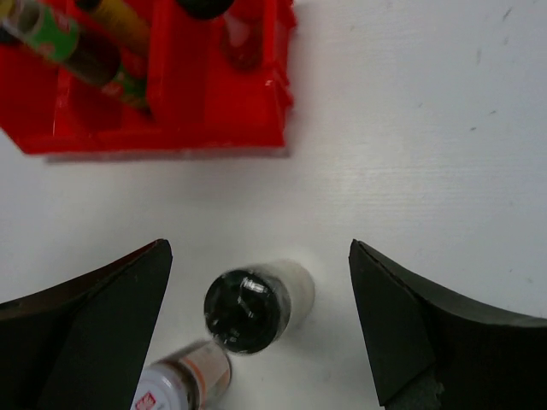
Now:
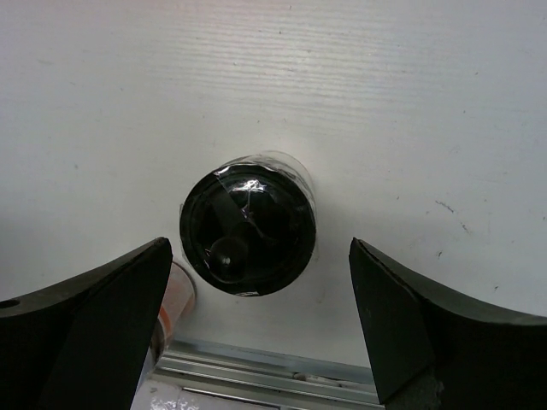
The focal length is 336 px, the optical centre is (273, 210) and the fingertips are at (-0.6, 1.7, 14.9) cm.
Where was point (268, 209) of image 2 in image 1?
[255, 298]
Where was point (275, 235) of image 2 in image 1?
[257, 313]
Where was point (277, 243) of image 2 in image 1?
[257, 318]
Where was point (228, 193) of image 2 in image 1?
[230, 287]
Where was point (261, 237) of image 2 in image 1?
[249, 314]
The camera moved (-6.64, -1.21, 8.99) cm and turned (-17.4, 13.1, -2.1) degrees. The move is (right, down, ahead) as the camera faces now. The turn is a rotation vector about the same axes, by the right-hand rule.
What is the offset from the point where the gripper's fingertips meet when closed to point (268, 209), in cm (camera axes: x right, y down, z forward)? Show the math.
Same point in image 1: (255, 298)
Lens distortion: small
Corrected for the turn = (255, 298) rotated by (17.4, -13.1, 2.1) degrees = (175, 193)
Shift in x = 175 - 268 = -93 px
Pixels from centre = 175 - 273 = -98 px
Depth = (focal length * move right - pixels from centre * move ahead) / shift = (336 * (-6.64) - (-98) * 8.99) / (-93) = (-2231.04 - (-881.02)) / (-93) = -1350.02 / (-93) = 14.5 cm
Right of the camera = (x - centre x) * depth / focal length = (268 - 273) * 14.5 / 336 = -0.2 cm
Down from the camera = (y - centre y) * depth / focal length = (209 - 210) * 14.5 / 336 = 0.0 cm
From the fingertips = (right, down, depth) - fingertips = (-0.2, 0.0, 14.5) - (-0.6, 1.7, 14.9) = (0.4, -1.7, -0.4) cm
If I closed now, would that point be between the fingertips? maybe
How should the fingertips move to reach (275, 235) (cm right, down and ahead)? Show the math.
Same point in image 1: (257, 313)
Lens distortion: small
Corrected for the turn = (257, 313) rotated by (17.4, -13.1, 2.1) degrees = (178, 207)
Shift in x = 178 - 275 = -97 px
Pixels from centre = 178 - 273 = -95 px
Depth = (focal length * move right - pixels from centre * move ahead) / shift = (336 * (-6.64) - (-95) * 8.99) / (-97) = (-2231.04 - (-854.05)) / (-97) = -1376.99 / (-97) = 14.2 cm
Right of the camera = (x - centre x) * depth / focal length = (275 - 273) * 14.2 / 336 = 0.1 cm
Down from the camera = (y - centre y) * depth / focal length = (235 - 210) * 14.2 / 336 = 1.1 cm
From the fingertips = (right, down, depth) - fingertips = (0.1, 1.1, 14.2) - (-0.6, 1.7, 14.9) = (0.7, -0.6, -0.7) cm
If I closed now, would that point be between the fingertips? yes
